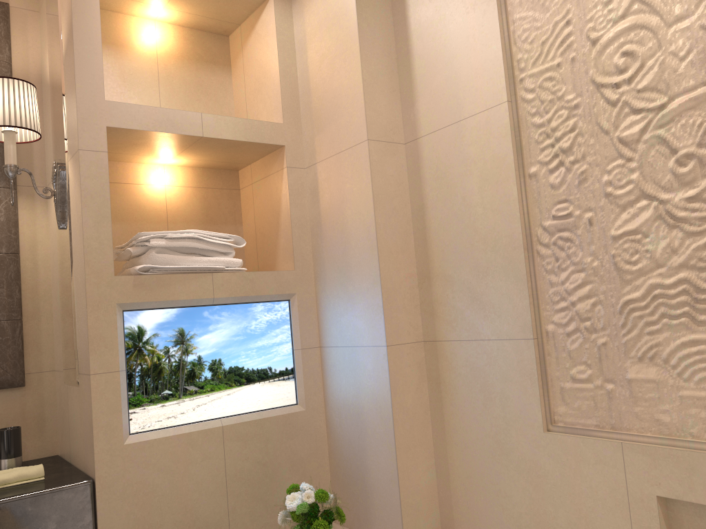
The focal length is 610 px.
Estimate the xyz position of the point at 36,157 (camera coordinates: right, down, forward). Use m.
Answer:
(-1.11, -0.37, 2.14)

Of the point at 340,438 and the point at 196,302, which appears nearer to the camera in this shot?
the point at 196,302

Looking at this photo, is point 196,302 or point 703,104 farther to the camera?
point 196,302

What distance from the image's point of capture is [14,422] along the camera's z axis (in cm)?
200

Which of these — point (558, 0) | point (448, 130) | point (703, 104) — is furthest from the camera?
point (448, 130)

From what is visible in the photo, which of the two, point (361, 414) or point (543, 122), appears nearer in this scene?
point (543, 122)

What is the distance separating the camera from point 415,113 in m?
1.94

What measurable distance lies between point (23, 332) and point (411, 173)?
140 cm

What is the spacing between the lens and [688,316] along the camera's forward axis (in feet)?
4.29

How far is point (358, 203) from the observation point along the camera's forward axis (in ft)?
6.38

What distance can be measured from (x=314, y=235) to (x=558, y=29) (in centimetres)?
102

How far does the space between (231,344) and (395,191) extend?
2.36 ft

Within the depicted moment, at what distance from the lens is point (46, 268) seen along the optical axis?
2.11m

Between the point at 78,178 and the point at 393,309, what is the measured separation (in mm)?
999

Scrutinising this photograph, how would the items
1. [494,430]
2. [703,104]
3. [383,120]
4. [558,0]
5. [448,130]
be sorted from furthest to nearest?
[383,120], [448,130], [494,430], [558,0], [703,104]

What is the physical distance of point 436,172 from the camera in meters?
1.87

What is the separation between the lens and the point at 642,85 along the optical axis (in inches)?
54.0

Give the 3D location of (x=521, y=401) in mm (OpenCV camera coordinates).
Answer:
(449, 365, 1629)

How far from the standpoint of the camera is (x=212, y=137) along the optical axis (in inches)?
78.7

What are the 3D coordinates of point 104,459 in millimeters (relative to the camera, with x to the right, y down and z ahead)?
(-688, 539, 1693)

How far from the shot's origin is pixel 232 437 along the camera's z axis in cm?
192

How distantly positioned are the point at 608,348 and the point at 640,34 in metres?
0.72

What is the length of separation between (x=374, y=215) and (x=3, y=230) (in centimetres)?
123
